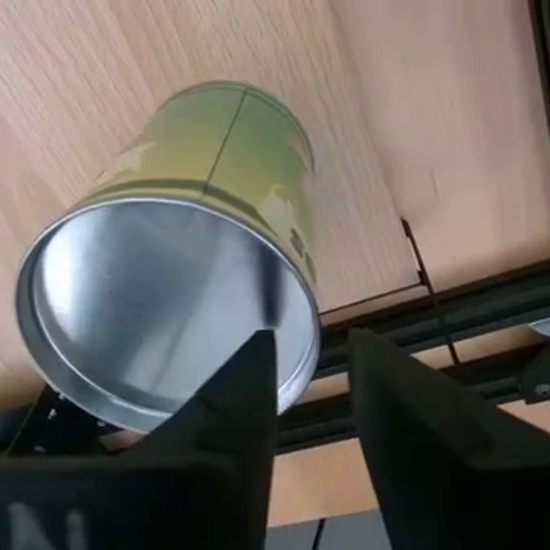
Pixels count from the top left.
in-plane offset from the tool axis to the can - Left 0.034 m; up 0.015 m
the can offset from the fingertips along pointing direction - 0.016 m
